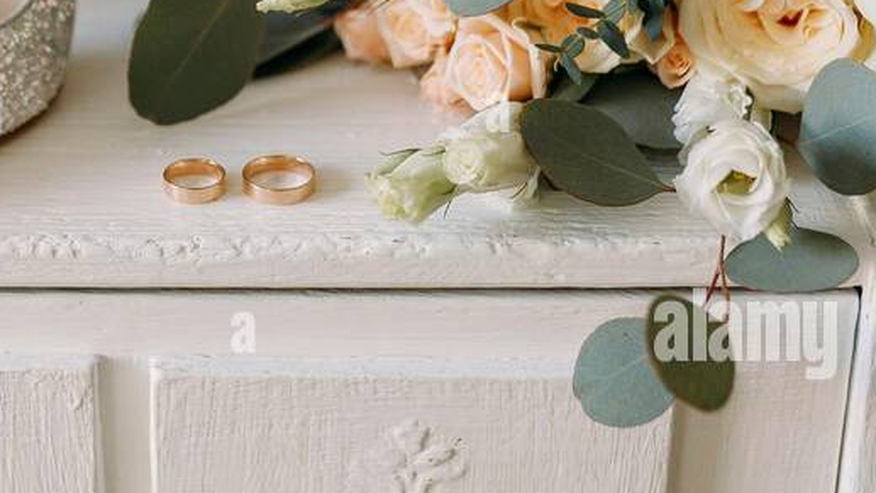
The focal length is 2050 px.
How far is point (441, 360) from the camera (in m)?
0.653
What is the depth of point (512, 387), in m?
0.648
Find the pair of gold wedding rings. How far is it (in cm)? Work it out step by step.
Location: (253, 177)
Endpoints: (163, 182), (312, 177)
Size in pixels = √((312 − 163)² + (182 − 177)²) = 149 px
Physical size ≈ 4.8 cm
Distance = focal length × physical size ÷ size in pixels = 2050 × 4.8 ÷ 149 = 66.0 cm
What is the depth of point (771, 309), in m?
0.643
